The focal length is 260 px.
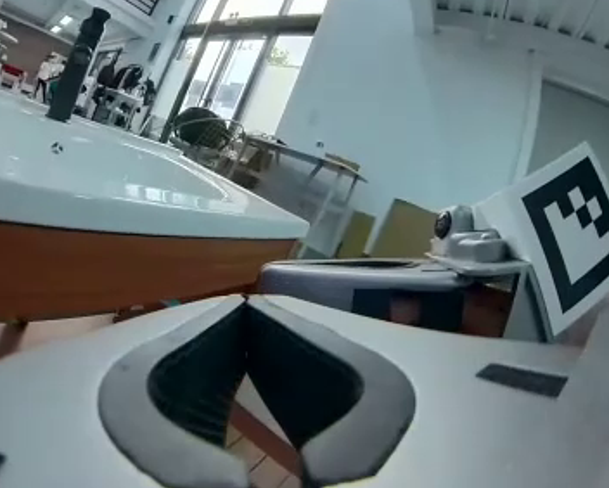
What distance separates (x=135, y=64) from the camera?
142.40 inches

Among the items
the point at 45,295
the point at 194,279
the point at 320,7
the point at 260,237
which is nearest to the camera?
the point at 45,295

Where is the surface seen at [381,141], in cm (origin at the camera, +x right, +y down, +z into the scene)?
(73.0, -89.6, 228.3)

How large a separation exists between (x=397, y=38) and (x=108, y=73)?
192.72 inches

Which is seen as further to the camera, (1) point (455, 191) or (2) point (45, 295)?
(1) point (455, 191)

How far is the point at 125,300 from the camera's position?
19.0 cm

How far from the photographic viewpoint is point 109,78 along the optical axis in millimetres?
3327

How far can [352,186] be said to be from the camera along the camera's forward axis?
214.8 cm

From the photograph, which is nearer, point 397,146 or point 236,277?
point 236,277

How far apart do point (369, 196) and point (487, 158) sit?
3.404ft

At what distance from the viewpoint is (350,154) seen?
2414 mm

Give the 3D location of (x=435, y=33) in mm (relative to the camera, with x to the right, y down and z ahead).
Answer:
(1366, -1850, 1934)

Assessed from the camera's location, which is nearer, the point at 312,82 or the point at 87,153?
the point at 87,153

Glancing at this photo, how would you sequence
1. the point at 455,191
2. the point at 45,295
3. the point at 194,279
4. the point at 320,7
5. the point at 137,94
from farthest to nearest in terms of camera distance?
the point at 137,94 → the point at 320,7 → the point at 455,191 → the point at 194,279 → the point at 45,295

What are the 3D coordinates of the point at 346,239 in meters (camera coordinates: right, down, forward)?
(0.380, -0.034, 2.437)

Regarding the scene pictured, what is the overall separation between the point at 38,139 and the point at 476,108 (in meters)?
2.69

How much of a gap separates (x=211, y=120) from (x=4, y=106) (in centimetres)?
132.1

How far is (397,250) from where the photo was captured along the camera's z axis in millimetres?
2293

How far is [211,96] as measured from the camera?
3.47 metres

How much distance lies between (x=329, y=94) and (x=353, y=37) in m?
0.71

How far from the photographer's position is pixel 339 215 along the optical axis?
235.8 cm

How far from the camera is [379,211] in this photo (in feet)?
7.70

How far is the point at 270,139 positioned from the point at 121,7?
4990 millimetres
